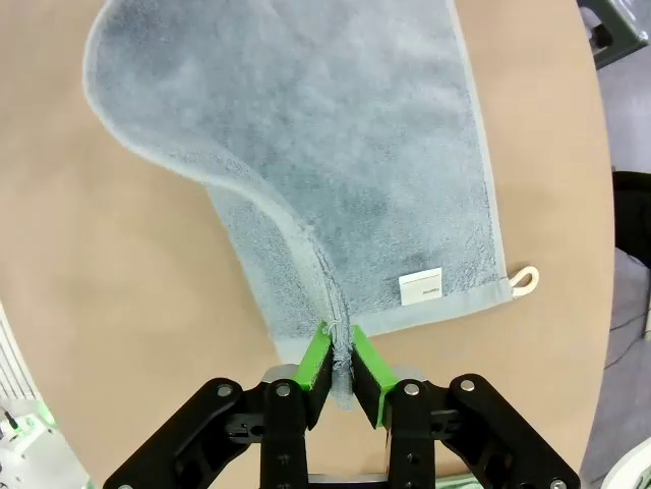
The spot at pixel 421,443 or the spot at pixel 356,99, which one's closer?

The spot at pixel 421,443.

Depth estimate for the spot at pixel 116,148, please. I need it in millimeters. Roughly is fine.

Maybe 243mm.

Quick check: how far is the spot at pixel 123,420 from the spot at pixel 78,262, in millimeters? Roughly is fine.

Roughly 158mm.

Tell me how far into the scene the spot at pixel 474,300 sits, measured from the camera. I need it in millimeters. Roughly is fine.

I'd say 273mm.

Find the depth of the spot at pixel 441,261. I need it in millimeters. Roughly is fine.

Close to 266mm.

